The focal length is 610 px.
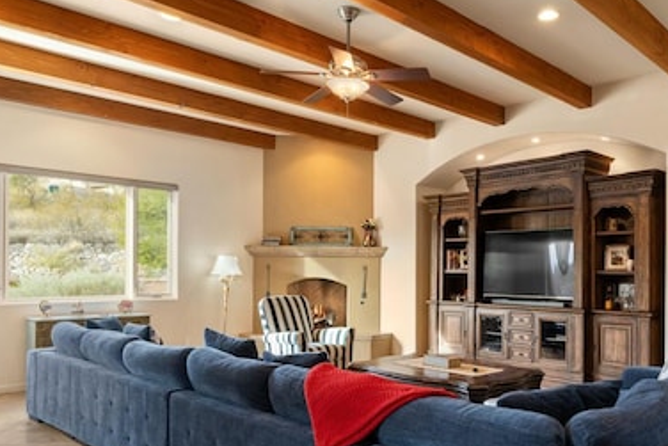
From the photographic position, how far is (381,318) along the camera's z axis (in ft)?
26.3

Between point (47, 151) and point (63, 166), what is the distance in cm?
19

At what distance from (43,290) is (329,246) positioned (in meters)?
3.19

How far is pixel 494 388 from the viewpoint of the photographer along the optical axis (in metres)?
4.23

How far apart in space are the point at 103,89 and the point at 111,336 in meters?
2.71

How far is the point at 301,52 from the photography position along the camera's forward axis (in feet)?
15.3

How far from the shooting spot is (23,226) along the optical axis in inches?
261

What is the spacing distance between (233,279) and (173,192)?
4.18ft

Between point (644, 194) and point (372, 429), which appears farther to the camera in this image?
point (644, 194)

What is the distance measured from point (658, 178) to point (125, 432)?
194 inches

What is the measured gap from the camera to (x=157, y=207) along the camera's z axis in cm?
746

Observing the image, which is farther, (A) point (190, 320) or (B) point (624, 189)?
(A) point (190, 320)

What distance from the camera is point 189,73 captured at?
5294 mm

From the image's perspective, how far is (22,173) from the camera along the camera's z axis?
657cm

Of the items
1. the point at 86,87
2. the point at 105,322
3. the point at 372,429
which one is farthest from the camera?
the point at 86,87

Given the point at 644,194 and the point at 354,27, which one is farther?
the point at 644,194

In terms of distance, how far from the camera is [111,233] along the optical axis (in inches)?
282

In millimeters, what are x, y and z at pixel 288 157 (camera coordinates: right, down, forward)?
(-557, -840, 8173)

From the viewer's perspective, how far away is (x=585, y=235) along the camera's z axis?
19.4 ft

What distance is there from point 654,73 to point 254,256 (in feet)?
16.6

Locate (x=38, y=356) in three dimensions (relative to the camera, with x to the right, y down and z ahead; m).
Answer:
(-2.19, 1.02, 4.86)

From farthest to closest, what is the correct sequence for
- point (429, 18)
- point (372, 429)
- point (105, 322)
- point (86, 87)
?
point (86, 87) > point (105, 322) > point (429, 18) > point (372, 429)

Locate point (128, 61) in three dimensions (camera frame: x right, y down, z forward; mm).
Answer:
(-1577, -1252, 5163)
